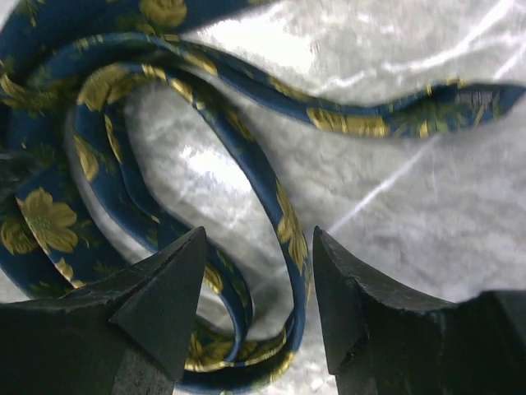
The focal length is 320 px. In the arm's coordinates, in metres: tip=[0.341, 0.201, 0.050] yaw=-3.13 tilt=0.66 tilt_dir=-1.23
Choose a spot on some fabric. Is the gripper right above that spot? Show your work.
Fabric: at (76, 53)
Spot straight below the gripper: (277, 212)
Gap right in the image ≈ -0.083 m
Gap up in the image ≈ 0.081 m
Image right, in the arm's axes = (cos(yaw), sin(yaw)) = (cos(-3.13), sin(-3.13)) = (-1.000, -0.012)
Image up, in the arm's axes = (-sin(yaw), cos(yaw)) = (0.012, -1.000)
Move = gap right × image right + gap up × image up = -0.083 × (-1.000, -0.012) + 0.081 × (0.012, -1.000) = (0.084, -0.080) m
Goal = tip + move = (0.341, 0.201) + (0.084, -0.080) = (0.425, 0.121) m
Length of the move = √(0.084² + (-0.080)²) = 0.116 m
Lined up (within 0.02 m)? 0.116 ≥ 0.02, so no
